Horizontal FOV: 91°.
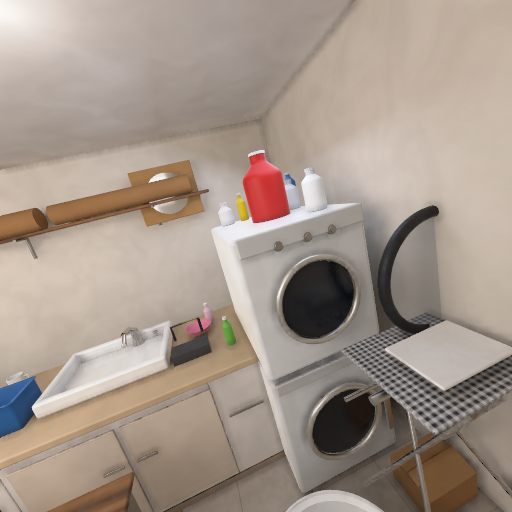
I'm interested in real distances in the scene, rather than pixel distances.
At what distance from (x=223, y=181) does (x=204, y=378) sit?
197.5 centimetres

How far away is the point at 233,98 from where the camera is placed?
198.0 cm

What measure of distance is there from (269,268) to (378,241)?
0.78m

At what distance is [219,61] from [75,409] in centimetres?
222.9

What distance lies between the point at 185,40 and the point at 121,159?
1.59 m

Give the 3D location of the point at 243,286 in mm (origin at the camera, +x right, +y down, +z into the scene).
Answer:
(-62, 151, 1226)

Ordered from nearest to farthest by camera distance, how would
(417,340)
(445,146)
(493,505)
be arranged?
(445,146), (417,340), (493,505)

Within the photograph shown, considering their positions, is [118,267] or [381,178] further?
[118,267]

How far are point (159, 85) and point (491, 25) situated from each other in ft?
5.05

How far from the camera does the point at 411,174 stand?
1.20m

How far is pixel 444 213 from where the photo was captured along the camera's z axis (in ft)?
3.61

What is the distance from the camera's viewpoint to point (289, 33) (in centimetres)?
132.5

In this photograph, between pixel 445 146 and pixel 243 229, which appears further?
pixel 243 229

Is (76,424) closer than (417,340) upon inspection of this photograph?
No

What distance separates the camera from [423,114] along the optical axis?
1057 millimetres

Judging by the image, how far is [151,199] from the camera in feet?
7.84

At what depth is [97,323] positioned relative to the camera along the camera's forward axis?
260.7 cm

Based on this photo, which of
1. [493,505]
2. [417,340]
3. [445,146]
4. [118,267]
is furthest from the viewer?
[118,267]

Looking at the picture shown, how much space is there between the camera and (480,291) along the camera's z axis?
1.06 metres

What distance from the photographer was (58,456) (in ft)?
4.49

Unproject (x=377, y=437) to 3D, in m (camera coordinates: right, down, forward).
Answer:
(0.806, 1.204, 1.643)

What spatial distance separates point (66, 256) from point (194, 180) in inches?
57.42

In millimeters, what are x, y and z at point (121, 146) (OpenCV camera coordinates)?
(-1303, -1061, 2399)
